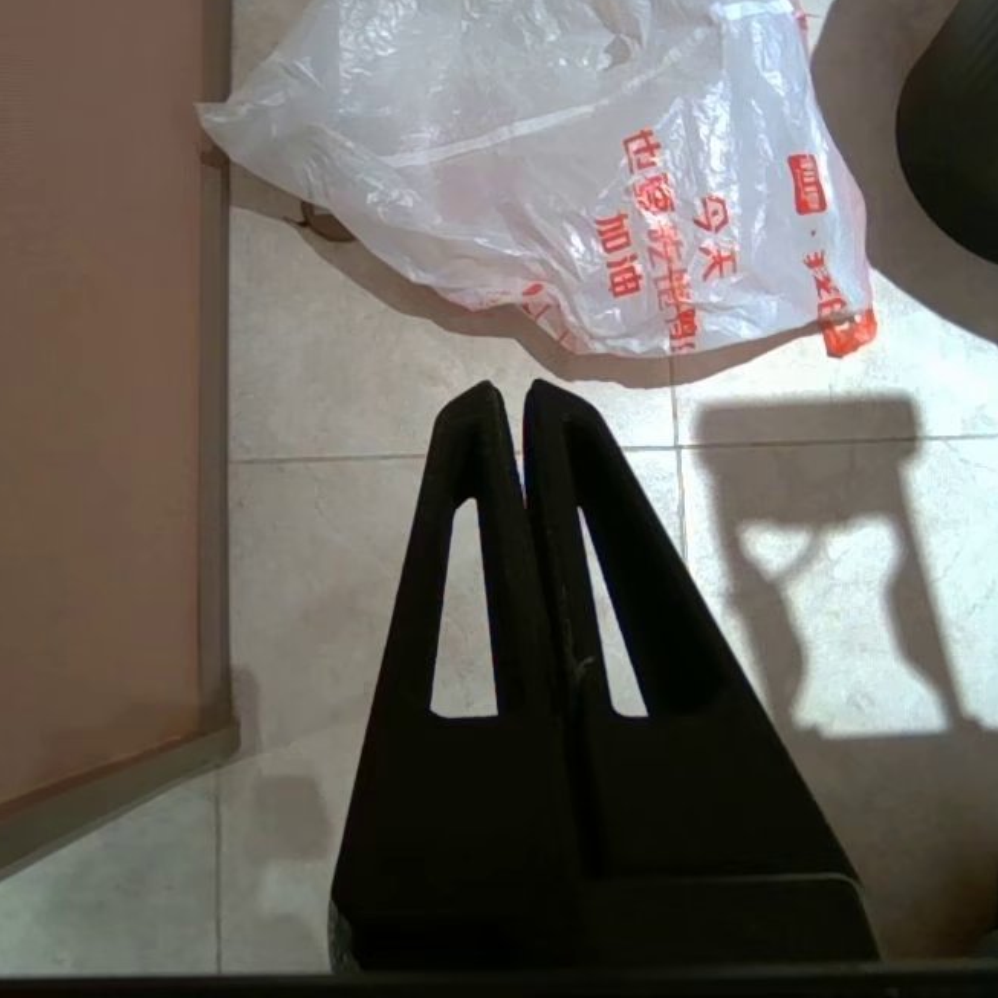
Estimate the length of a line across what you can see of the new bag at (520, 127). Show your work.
Physical span ~ 37.7 cm
Edge pixels: (204, 127), (823, 127)
Span in the image = 823 - 204 = 619 px
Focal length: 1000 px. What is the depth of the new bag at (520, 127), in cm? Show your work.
Distance = focal length * physical span / span in the image = 1000 * 37.7 / 619 = 60.9 cm
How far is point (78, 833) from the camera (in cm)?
43.4
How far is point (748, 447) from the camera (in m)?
0.67
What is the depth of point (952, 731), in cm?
63.1
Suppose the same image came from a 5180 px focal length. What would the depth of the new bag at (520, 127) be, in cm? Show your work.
Distance = focal length * physical span / span in the image = 5180 * 37.7 / 619 = 315.5 cm
